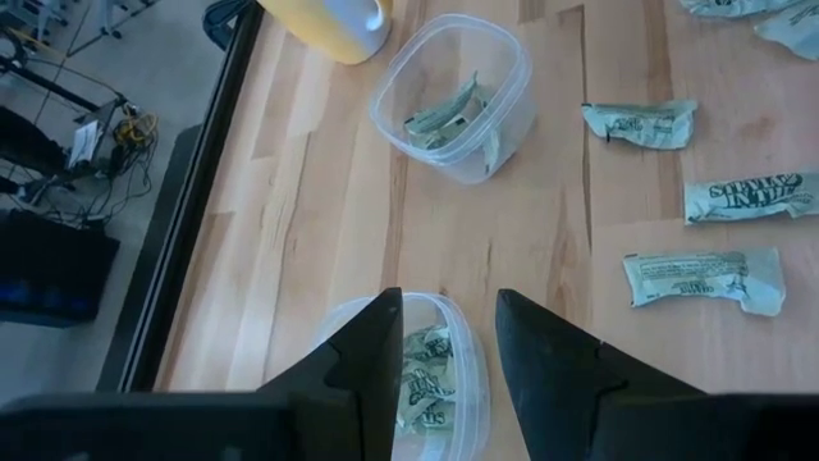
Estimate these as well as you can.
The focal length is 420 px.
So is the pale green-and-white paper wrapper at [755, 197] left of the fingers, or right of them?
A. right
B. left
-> A.
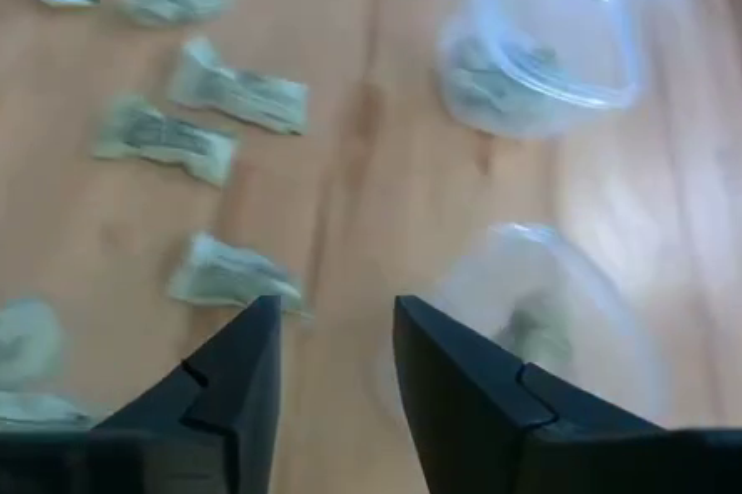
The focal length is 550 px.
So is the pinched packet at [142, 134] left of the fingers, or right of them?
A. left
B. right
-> A.
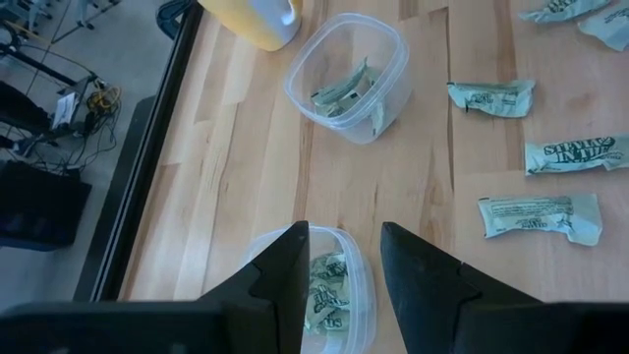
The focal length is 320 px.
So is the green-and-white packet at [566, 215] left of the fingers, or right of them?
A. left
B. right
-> B.
